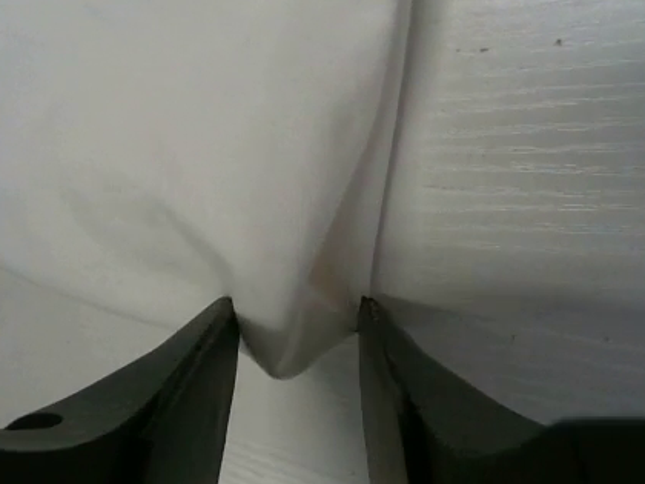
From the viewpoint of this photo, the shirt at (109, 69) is 16.7 cm away.
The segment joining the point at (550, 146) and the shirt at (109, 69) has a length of 11.9 cm.
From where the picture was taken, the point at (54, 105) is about 18.3 cm away.
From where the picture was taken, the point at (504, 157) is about 12.0 cm away.
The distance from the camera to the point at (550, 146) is 11.5 cm.
